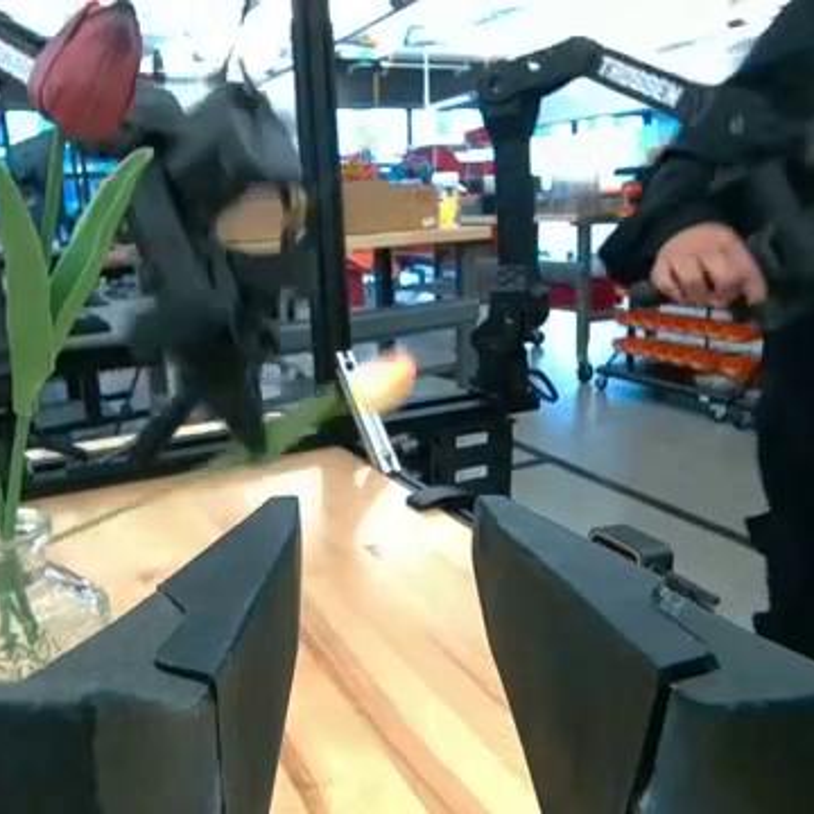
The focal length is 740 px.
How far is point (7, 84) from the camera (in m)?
0.590
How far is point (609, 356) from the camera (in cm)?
437.8
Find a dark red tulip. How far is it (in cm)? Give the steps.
Location: (87, 66)
Opposite edges: (51, 43), (134, 88)
Apparent size = √((134 − 51)² + (88 − 43)²) = 94 px
Actual size ≈ 3.1 cm
Depth = focal length × actual size ÷ apparent size = 740 × 3.1 ÷ 94 = 24.4 cm
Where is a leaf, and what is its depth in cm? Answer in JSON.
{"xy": [28, 267], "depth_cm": 26.4}
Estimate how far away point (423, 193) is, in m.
2.945
